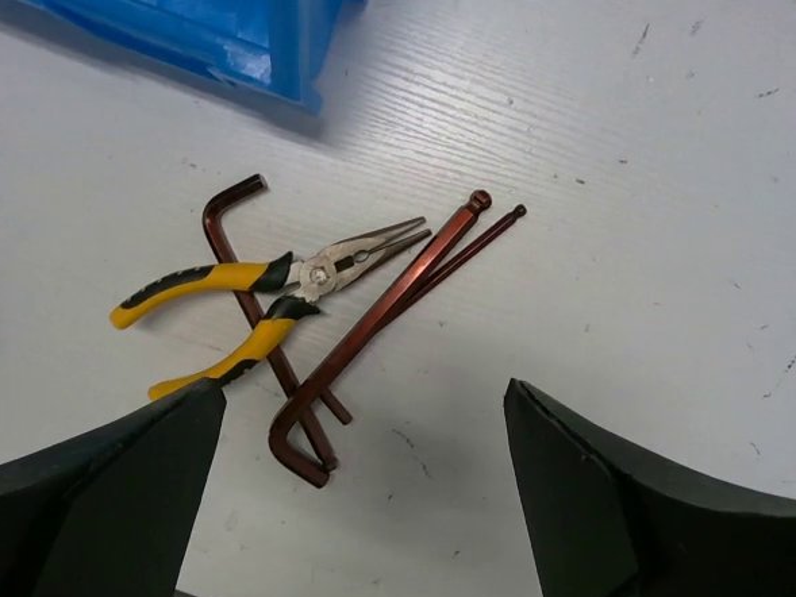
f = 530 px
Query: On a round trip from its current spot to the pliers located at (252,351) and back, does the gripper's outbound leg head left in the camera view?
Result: yes
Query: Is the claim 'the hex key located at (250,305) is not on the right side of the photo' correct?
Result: yes
